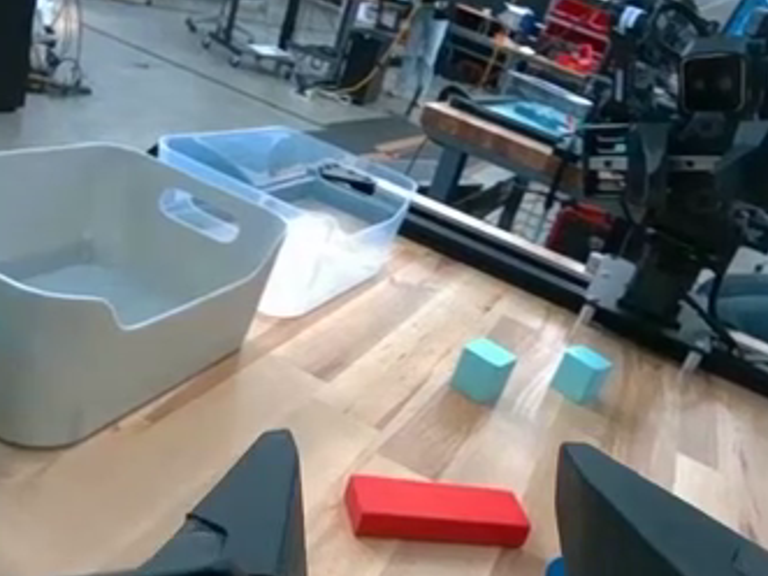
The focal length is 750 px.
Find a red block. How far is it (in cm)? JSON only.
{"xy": [411, 509], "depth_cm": 35.2}
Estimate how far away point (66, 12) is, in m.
3.53
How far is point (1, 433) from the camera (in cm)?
31.6
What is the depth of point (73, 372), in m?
0.31
